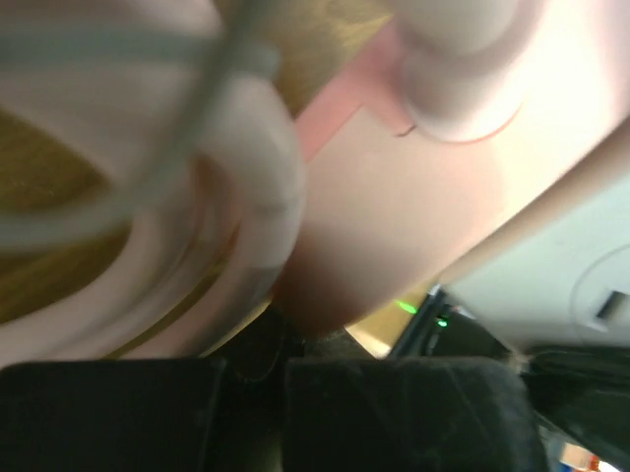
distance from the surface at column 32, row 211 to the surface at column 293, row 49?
About 3.3 inches apart.
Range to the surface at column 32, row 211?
Approximately 3.0 inches.
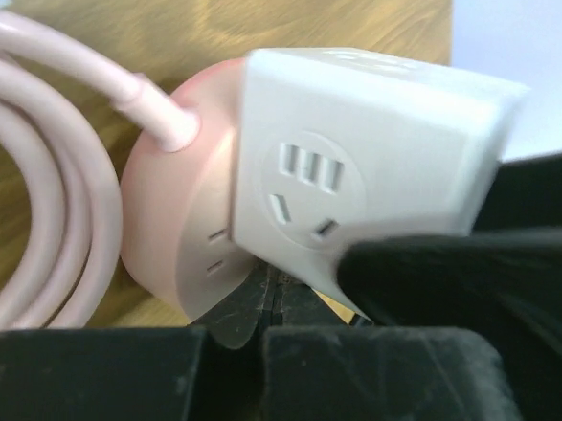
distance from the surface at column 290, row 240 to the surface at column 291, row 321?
About 0.9 inches apart.
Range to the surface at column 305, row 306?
Approximately 3.5 inches.
